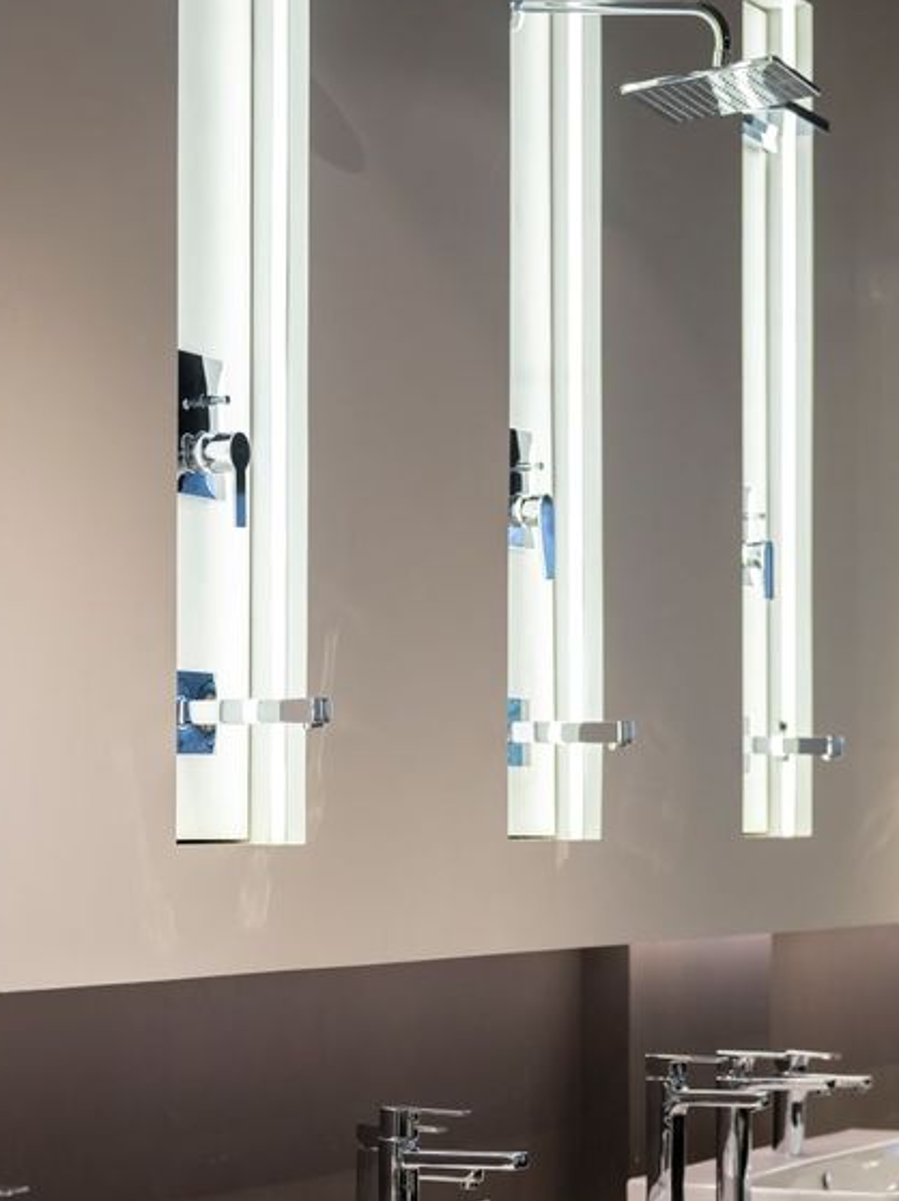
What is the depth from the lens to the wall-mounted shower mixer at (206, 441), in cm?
256.6
